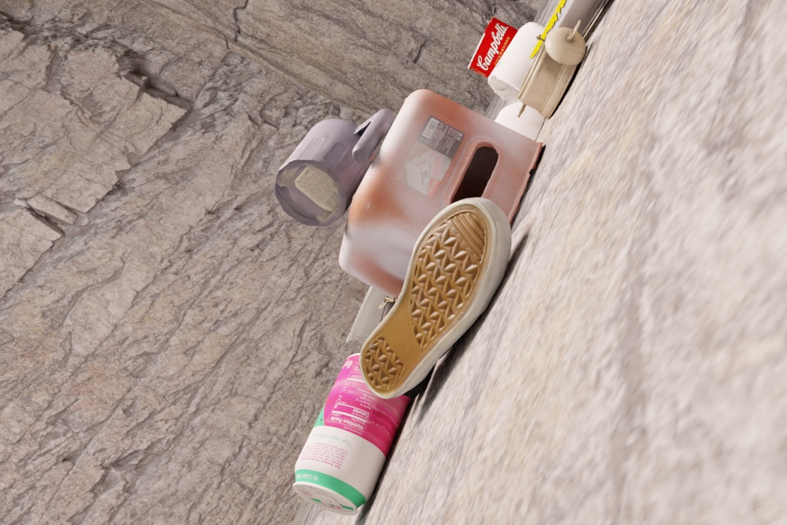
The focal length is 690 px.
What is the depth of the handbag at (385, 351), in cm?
76.8
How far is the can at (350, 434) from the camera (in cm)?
77.2
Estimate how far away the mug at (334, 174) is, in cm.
73.6
